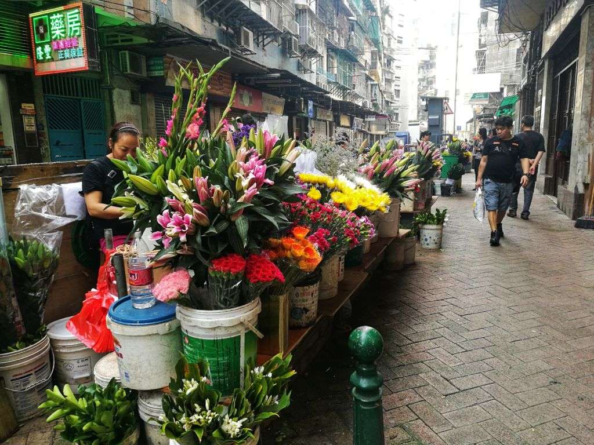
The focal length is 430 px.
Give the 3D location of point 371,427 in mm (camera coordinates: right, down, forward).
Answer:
(314, 863, 1824)

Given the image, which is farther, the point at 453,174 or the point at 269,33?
the point at 269,33

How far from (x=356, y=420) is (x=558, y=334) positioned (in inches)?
111

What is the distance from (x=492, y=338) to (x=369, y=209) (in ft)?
5.12

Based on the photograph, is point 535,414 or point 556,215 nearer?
point 535,414

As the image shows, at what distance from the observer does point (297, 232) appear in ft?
8.18

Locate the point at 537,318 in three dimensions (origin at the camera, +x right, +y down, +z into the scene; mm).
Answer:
(2299, 924, 4145)

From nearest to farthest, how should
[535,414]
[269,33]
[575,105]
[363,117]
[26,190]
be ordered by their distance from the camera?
1. [535,414]
2. [26,190]
3. [575,105]
4. [269,33]
5. [363,117]

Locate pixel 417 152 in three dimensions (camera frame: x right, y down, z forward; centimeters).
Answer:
(197, -115, 709)

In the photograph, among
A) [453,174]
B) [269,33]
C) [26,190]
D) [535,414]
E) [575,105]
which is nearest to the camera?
[535,414]

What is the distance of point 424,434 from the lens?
2539 millimetres

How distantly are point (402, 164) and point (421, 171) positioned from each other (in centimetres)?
200

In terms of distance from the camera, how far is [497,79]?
28984 mm

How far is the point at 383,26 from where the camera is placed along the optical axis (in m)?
56.6

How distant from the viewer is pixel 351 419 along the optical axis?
2.71 meters

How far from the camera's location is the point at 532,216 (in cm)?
921

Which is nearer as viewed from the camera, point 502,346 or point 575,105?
point 502,346

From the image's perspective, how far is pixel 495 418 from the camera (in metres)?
2.67

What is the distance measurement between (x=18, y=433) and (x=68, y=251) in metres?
1.35

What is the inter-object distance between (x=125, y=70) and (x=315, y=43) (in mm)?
18478

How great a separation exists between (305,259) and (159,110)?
11.4m

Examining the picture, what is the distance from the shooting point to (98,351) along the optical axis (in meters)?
2.87

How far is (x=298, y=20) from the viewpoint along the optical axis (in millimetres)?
24297
